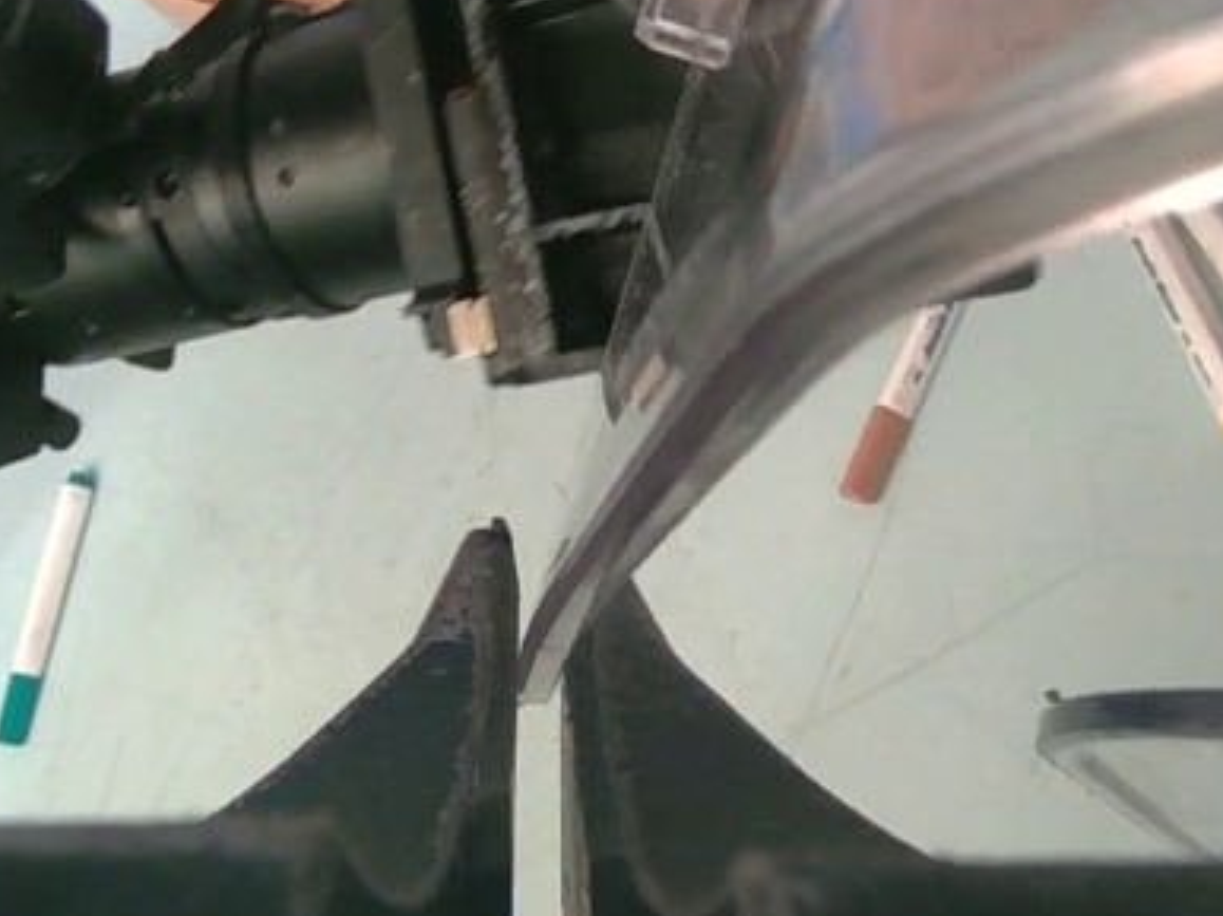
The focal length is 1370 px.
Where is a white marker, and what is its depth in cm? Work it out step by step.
Position in the image: (58, 562)
Endpoints: (9, 742), (83, 467)
Size in the image = sqrt((83 - 9)^2 + (742 - 467)^2) = 285 px
Real size ≈ 12.6 cm
Depth = focal length * real size / size in the image = 1370 * 12.6 / 285 = 60.6 cm
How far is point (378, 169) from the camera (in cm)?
24.6
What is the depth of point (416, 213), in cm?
23.6
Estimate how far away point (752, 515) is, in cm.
45.5
